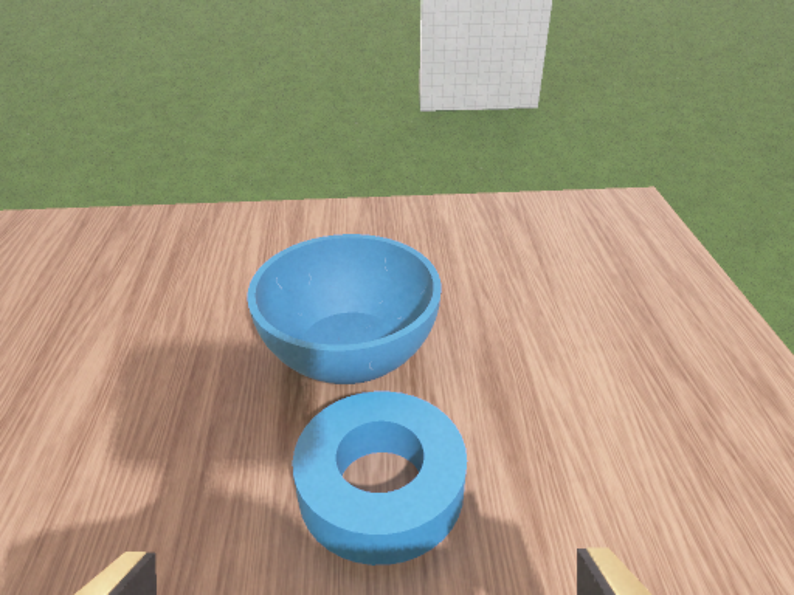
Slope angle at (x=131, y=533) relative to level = 0°
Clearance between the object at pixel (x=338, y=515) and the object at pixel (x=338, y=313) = 1cm
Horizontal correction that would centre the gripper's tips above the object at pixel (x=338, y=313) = 15cm
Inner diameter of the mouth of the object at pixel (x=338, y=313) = 8cm
